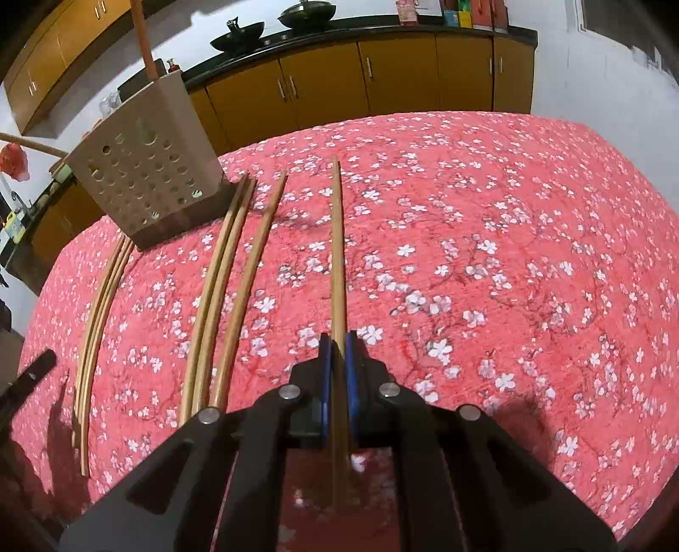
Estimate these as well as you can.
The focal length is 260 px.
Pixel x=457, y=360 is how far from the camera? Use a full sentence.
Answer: Along the camera's viewing axis, pixel x=457, y=360 is 0.113 m out.
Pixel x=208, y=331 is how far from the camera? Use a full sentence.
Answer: Along the camera's viewing axis, pixel x=208, y=331 is 0.145 m out.
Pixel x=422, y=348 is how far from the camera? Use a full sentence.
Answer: Along the camera's viewing axis, pixel x=422, y=348 is 0.121 m out.
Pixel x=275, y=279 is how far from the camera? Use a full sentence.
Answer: Along the camera's viewing axis, pixel x=275, y=279 is 0.164 m out.
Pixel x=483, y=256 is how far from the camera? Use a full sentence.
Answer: Along the camera's viewing axis, pixel x=483, y=256 is 0.144 m out.
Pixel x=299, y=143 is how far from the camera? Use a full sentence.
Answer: Along the camera's viewing axis, pixel x=299, y=143 is 0.285 m out.
